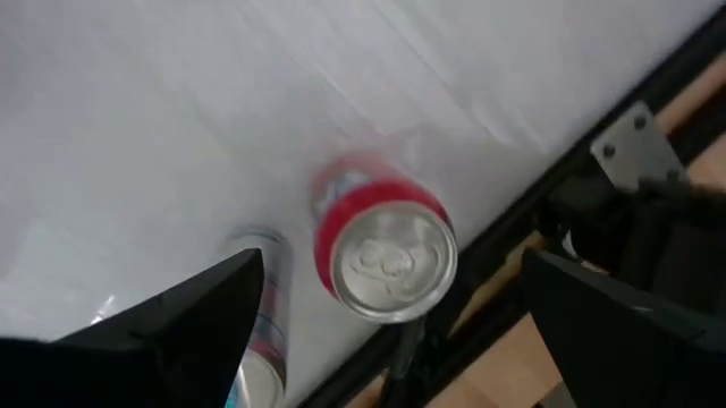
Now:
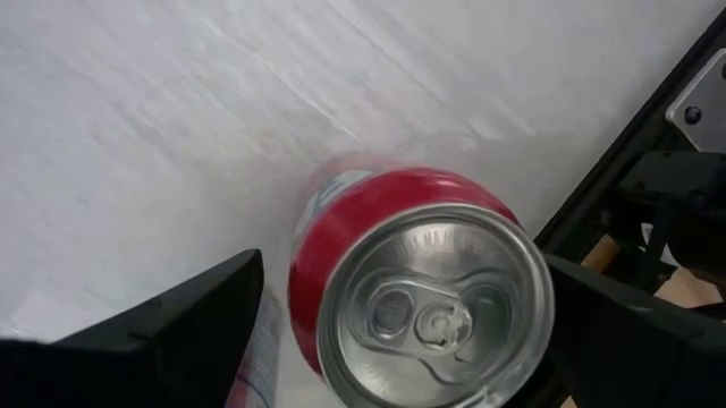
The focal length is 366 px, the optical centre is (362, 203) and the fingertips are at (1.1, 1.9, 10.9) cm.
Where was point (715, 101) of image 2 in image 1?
[626, 144]
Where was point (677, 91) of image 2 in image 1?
[601, 132]
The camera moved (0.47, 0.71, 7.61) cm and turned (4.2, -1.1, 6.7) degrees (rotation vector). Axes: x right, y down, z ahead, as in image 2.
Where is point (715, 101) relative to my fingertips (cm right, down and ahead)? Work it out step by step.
In image 1: (626, 144)
Lens distortion: small
With the camera's turn undone = (626, 144) rotated by (-4.2, 1.1, -6.7) degrees = (626, 140)
Disparity in x = 626 − 715 = -89 px
Pixels from centre = 626 − 362 = 264 px
Depth = (focal length × move right − pixels from centre × move ahead) ÷ disparity = (366 × 0.47 − 264 × 7.61) ÷ (-89) = (172.02 − 2009.04) ÷ (-89) = -1837.02 ÷ (-89) = 20.6 cm
Right of the camera ≈ 20.1 cm
Down from the camera ≈ -5.8 cm
Offset = (right, down, depth) − fingertips = (20.1, -5.8, 20.6) − (1.1, 1.9, 10.9) = (19.0, -7.7, 9.7) cm
Between the fingers? no
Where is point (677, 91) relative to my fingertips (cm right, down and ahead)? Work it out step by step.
In image 1: (601, 132)
Lens distortion: small
With the camera's turn undone = (601, 132) rotated by (-4.2, 1.1, -6.7) degrees = (599, 131)
Disparity in x = 599 − 677 = -78 px
Pixels from centre = 599 − 362 = 237 px
Depth = (focal length × move right − pixels from centre × move ahead) ÷ disparity = (366 × 0.47 − 237 × 7.61) ÷ (-78) = (172.02 − 1803.57) ÷ (-78) = -1631.55 ÷ (-78) = 20.9 cm
Right of the camera ≈ 18.3 cm
Down from the camera ≈ -6.5 cm
Offset = (right, down, depth) − fingertips = (18.3, -6.5, 20.9) − (1.1, 1.9, 10.9) = (17.2, -8.4, 10.0) cm
Between the fingers? no
